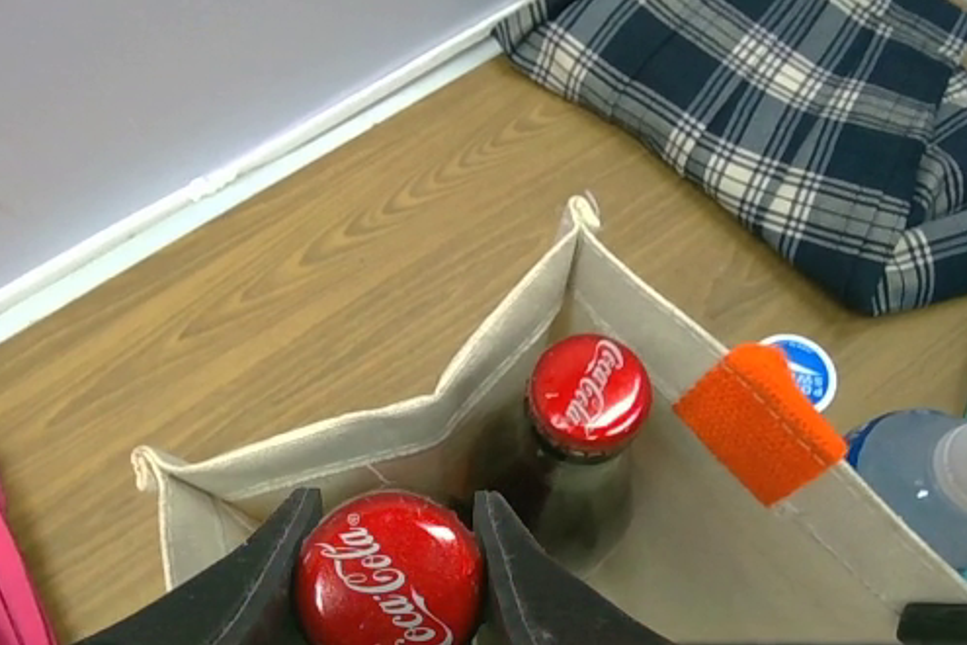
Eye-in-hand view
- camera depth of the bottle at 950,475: 246 millimeters
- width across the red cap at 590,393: 27 millimeters
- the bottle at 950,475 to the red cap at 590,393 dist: 157 millimeters
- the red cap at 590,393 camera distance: 168 millimeters
